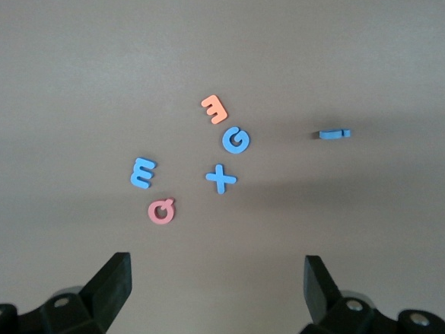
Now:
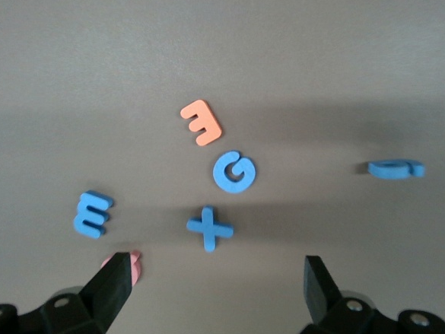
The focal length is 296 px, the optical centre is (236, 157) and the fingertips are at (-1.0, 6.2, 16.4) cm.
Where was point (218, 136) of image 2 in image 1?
[225, 117]
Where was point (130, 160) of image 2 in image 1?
[168, 135]
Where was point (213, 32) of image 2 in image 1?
[220, 53]
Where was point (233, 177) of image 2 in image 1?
[235, 143]
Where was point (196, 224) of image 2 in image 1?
[212, 175]
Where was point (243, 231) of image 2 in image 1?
[242, 179]
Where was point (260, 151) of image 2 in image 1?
[252, 126]
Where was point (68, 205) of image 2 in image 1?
[127, 166]
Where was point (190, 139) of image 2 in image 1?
[207, 120]
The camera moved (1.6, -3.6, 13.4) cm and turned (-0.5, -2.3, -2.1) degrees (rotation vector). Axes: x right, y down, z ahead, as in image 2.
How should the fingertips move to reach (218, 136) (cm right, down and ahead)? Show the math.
In image 1: (225, 117)
Lens distortion: small
Corrected for the turn = (225, 117) rotated by (0.5, 2.3, 2.1) degrees = (238, 114)
Parallax in y = 114 - 136 = -22 px
Pixels from centre = 114 - 157 = -43 px
Depth = (focal length · move down - pixels from centre · move ahead) / parallax = (296 · (-3.6) - (-43) · 13.4) / (-22) = (-1065.6 - (-576.2)) / (-22) = -489.4 / (-22) = 22.2 cm
Right of the camera = (x - centre x) · depth / focal length = (218 - 236) · 22.2 / 296 = -1.3 cm
Down from the camera = (y - centre y) · depth / focal length = (136 - 157) · 22.2 / 296 = -1.6 cm
Offset = (right, down, depth) - fingertips = (-1.3, -1.6, 22.2) - (-1.0, 6.2, 16.4) = (-0.3, -7.8, 5.8) cm
Between the fingers? no
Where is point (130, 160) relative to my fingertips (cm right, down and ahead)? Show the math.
In image 1: (168, 135)
Lens distortion: small
Corrected for the turn = (168, 135) rotated by (0.5, 2.3, 2.1) degrees = (181, 130)
Parallax in x = 181 - 130 = 51 px
Pixels from centre = 181 - 236 = -55 px
Depth = (focal length · move right - pixels from centre · move ahead) / parallax = (296 · 1.6 - (-55) · 13.4) / 51 = (473.6 - (-737)) / 51 = 1210.6 / 51 = 23.7 cm
Right of the camera = (x - centre x) · depth / focal length = (130 - 236) · 23.7 / 296 = -8.5 cm
Down from the camera = (y - centre y) · depth / focal length = (160 - 157) · 23.7 / 296 = 0.2 cm
Offset = (right, down, depth) - fingertips = (-8.5, 0.2, 23.7) - (-1.0, 6.2, 16.4) = (-7.5, -6.0, 7.3) cm
Between the fingers? no
